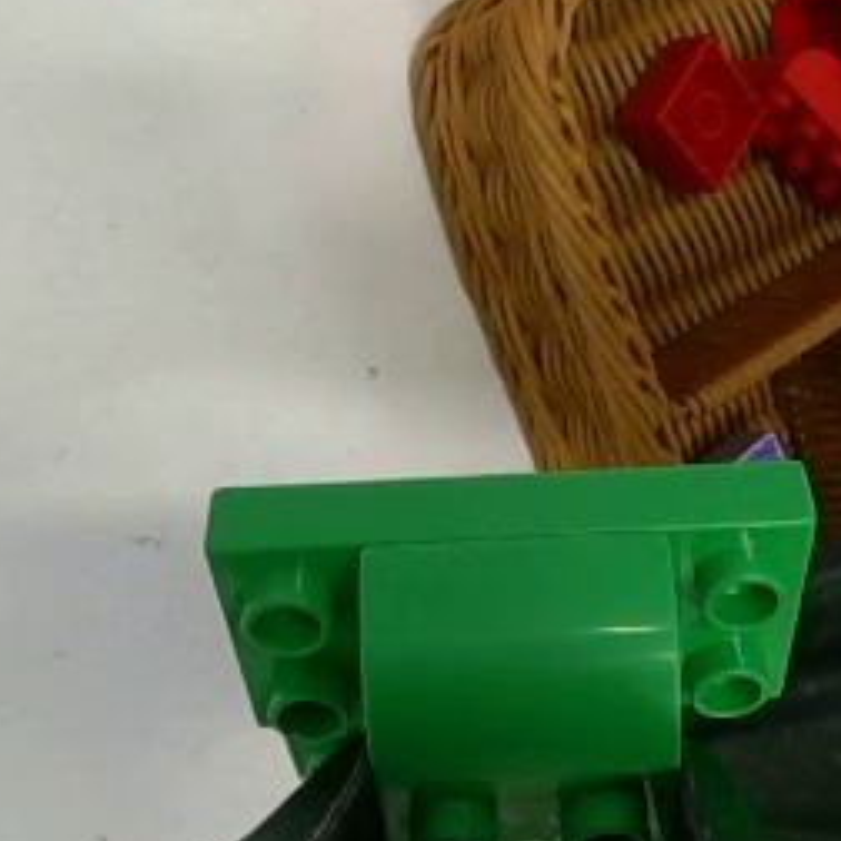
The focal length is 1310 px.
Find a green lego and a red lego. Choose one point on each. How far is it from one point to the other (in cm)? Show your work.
Green lego: pixel (515, 635), depth ≈ 12.9 cm
Red lego: pixel (689, 118), depth ≈ 38.0 cm
Offset across the image ≈ 14.9 cm
Depth offset = 38.0 - 12.9 = 25.1 cm
Total distance = √(offset across the image² + depth offset²) = √(14.9² + 25.1²) = 29.2 cm
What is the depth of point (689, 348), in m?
0.40
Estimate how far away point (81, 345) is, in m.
0.31
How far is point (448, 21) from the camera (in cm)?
34.6
